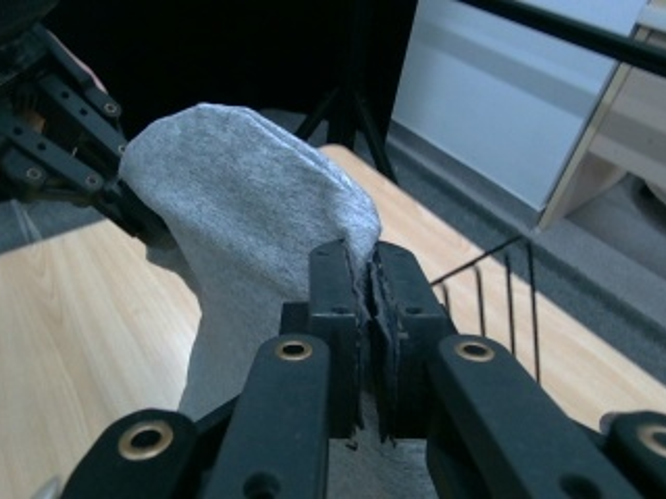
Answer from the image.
<question>What depth does the camera see pixel (40, 304) at in metres? Round it. Digits only.</question>
<answer>0.47</answer>
<question>How far is it from pixel (28, 387) over to the cloth at (254, 196) in metres? Round it. Digits only.</question>
<answer>0.41</answer>
<question>What is the depth value of pixel (3, 129) in metres? Round it. Digits only.</question>
<answer>0.18</answer>
<question>Estimate how far pixel (103, 169) lies from pixel (3, 129) in the physical scene. I need it in metres. Round it. Digits only.</question>
<answer>0.05</answer>
<question>Find the distance between the cloth at (254, 196) and the camera. I need it in metres. Round it. Digits only.</question>
<answer>0.13</answer>
<question>Pixel (7, 215) closer than pixel (298, 346)?</question>
<answer>no</answer>
<question>Which is closest to the camera between pixel (28, 387) and pixel (103, 169)?</question>
<answer>pixel (103, 169)</answer>
